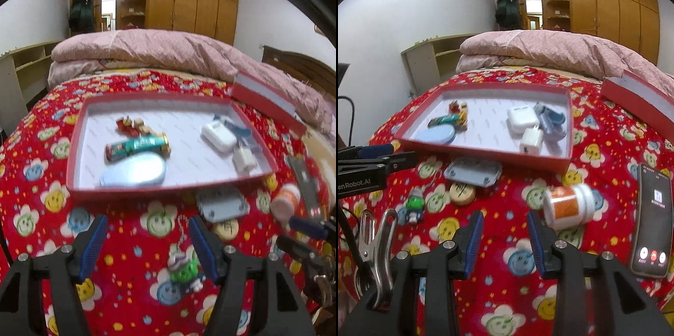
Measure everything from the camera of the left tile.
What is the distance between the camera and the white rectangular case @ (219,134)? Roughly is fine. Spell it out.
Twenty-three centimetres.

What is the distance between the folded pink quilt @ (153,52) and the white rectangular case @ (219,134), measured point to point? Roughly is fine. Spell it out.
Fifty-nine centimetres.

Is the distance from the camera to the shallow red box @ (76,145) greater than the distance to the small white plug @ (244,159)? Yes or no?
No.

